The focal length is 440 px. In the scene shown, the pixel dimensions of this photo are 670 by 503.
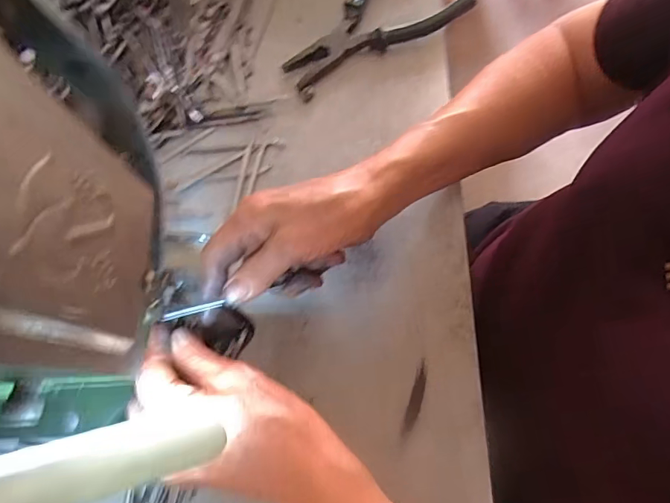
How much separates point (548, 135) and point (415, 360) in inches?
8.31

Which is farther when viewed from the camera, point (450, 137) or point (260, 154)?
point (260, 154)

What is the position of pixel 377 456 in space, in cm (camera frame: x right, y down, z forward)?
(3.1, 15.2, 31.4)

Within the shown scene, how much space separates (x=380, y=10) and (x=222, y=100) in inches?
6.83

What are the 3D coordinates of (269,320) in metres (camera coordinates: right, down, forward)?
(-0.051, 0.054, 0.347)

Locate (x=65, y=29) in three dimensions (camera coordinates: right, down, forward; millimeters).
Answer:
(-111, -90, 200)

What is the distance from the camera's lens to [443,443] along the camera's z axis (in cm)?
31.5

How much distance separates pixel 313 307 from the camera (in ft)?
1.140

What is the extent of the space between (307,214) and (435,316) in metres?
0.142

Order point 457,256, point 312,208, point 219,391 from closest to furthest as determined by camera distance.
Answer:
point 219,391 < point 312,208 < point 457,256

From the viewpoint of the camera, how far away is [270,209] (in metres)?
0.277

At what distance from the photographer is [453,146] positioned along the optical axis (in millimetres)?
313

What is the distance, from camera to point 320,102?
0.412m

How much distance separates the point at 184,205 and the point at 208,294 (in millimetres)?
121

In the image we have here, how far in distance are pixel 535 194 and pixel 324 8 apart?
0.302m

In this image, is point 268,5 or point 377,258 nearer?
point 377,258

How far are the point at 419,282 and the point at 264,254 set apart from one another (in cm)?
13.4

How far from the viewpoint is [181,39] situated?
1.417ft

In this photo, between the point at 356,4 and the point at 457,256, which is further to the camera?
the point at 356,4

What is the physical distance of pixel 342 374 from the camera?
0.335m

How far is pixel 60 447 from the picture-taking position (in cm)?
15.7

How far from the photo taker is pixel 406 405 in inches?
12.81

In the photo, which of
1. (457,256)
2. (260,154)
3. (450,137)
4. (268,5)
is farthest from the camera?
(268,5)
